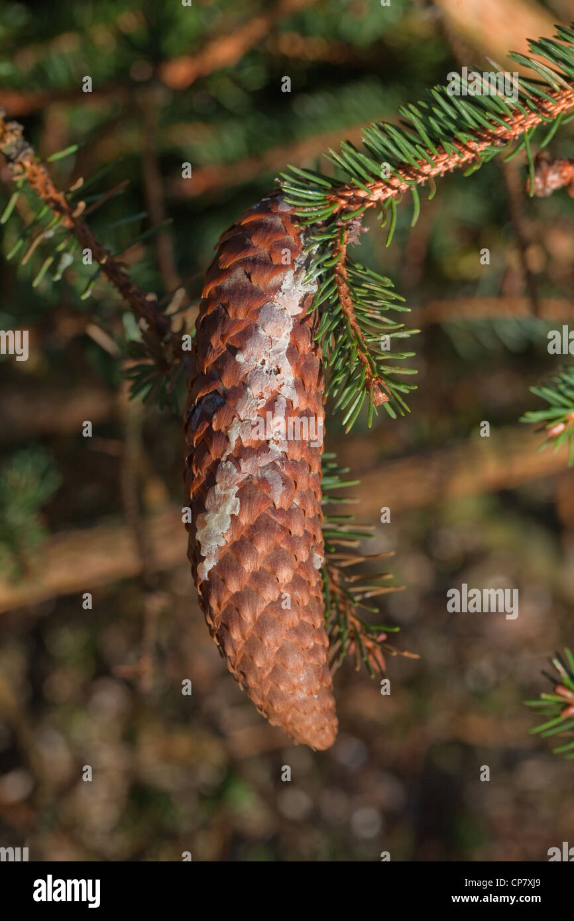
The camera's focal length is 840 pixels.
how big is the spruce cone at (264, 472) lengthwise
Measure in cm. About 13.2 cm.
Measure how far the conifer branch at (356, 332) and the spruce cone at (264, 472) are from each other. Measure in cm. About 4.1 cm.
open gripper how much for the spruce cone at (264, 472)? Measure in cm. About 3.2 cm.
